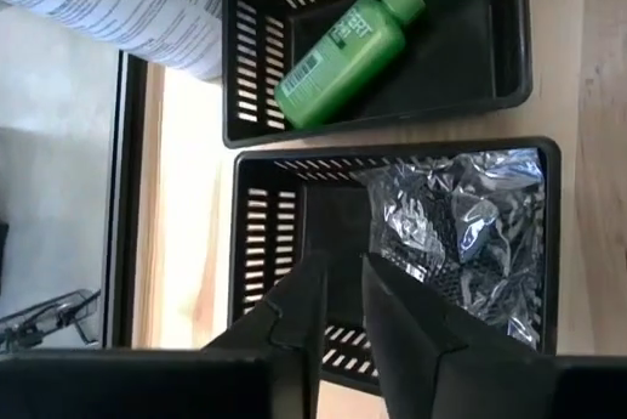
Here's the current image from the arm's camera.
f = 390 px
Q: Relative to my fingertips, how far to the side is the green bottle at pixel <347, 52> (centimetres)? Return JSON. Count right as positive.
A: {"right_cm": 1.3}
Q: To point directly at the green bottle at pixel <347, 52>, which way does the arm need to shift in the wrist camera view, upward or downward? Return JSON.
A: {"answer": "up"}
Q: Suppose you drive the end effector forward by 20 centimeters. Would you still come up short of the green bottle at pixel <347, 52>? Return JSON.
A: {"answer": false}
